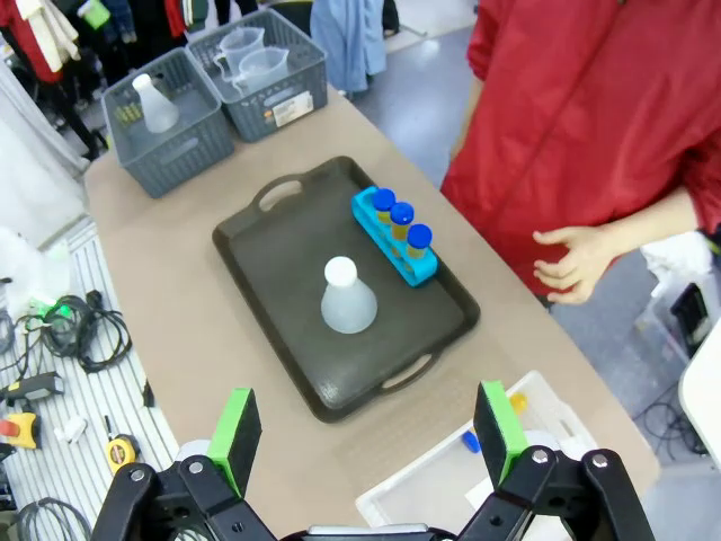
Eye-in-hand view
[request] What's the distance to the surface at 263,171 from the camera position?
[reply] Approx. 75.8 cm.
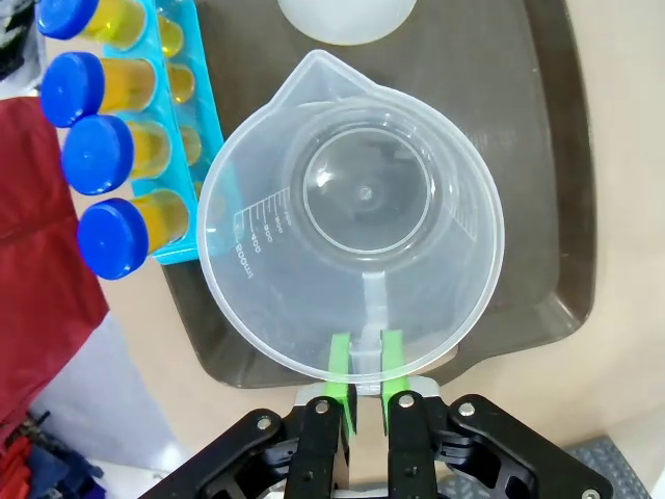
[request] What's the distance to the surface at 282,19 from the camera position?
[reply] Approx. 20.2 cm.
